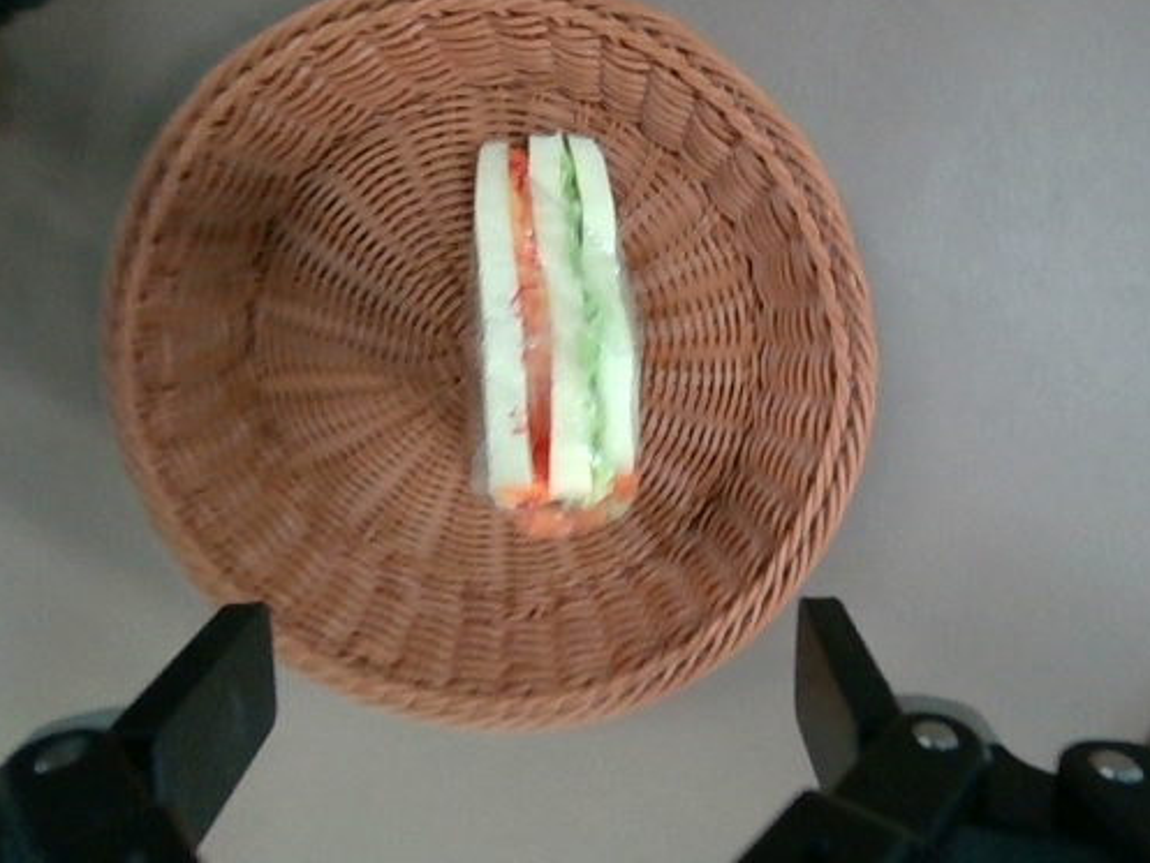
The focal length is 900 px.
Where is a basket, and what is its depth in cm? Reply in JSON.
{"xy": [253, 445], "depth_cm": 37.1}
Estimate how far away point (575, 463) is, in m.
0.284
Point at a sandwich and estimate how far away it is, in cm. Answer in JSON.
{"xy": [556, 327], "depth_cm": 30.3}
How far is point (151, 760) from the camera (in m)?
0.110
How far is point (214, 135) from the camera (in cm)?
32.5
